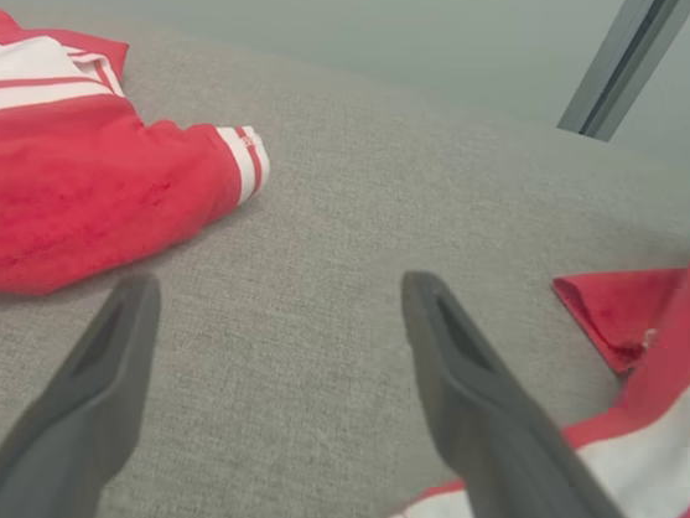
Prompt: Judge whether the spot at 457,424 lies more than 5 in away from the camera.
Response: No

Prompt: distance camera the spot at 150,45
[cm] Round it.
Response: 36 cm.

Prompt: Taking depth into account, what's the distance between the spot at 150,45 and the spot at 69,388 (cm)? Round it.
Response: That's roughly 33 cm.

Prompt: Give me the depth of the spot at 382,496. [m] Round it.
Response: Depth: 0.18 m.

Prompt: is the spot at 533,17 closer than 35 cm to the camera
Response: No

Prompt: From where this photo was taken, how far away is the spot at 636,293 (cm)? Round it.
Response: 27 cm from the camera.

